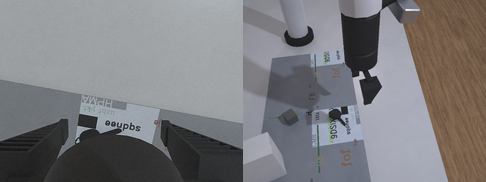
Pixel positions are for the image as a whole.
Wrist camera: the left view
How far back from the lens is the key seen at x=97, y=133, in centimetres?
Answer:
27.5 cm
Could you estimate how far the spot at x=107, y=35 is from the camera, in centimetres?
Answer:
25.5 cm
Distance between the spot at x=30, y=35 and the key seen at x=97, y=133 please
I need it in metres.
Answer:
0.142 m
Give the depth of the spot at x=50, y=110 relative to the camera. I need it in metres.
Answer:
0.271 m
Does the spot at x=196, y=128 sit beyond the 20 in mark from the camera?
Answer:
no
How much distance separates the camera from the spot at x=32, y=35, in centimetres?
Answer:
25.4 cm
